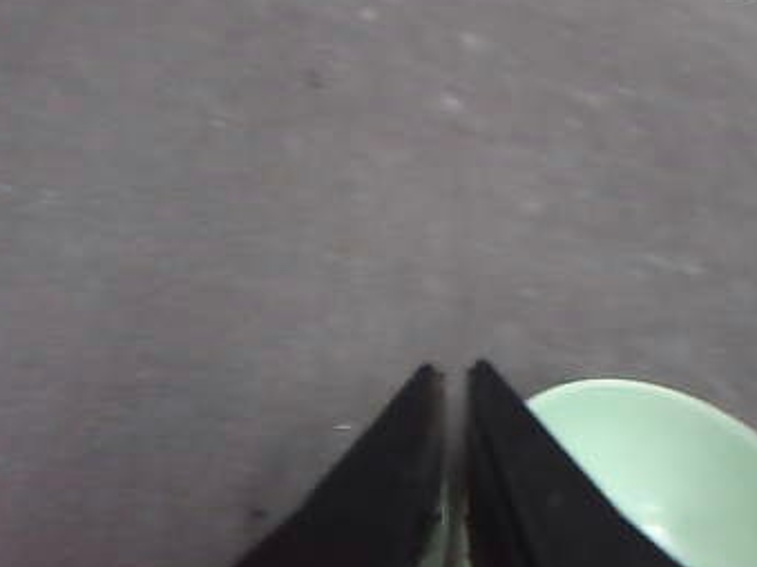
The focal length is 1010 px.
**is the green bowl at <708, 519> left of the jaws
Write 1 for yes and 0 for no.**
0

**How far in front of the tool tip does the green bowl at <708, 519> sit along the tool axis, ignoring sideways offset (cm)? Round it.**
18 centimeters

